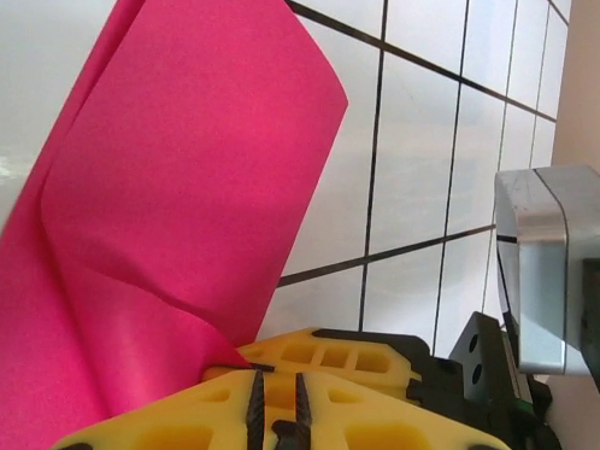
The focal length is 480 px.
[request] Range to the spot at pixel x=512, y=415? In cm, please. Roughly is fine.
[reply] Approximately 14 centimetres.
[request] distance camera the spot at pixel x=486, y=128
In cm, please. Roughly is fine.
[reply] Approximately 35 centimetres.
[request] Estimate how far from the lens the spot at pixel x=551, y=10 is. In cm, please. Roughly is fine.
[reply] Approximately 45 centimetres.
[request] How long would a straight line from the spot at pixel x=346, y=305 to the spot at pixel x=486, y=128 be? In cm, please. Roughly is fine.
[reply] Approximately 20 centimetres.
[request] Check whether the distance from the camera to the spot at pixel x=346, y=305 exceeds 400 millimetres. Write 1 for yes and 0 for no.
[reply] 0
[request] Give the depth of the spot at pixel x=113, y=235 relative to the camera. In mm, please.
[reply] Approximately 123 millimetres.
